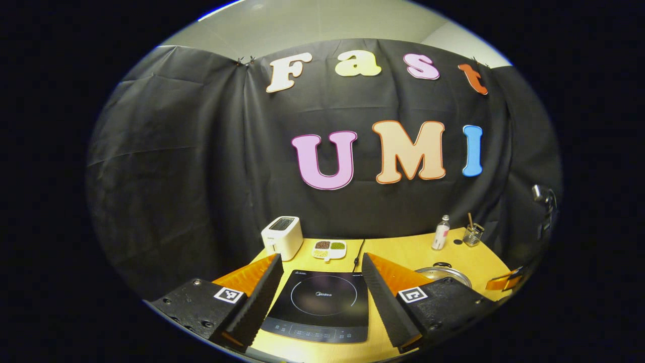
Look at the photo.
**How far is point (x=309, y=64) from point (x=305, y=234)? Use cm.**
103cm

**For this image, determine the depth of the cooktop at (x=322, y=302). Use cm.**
34cm

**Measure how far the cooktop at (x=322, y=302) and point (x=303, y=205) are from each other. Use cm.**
52cm

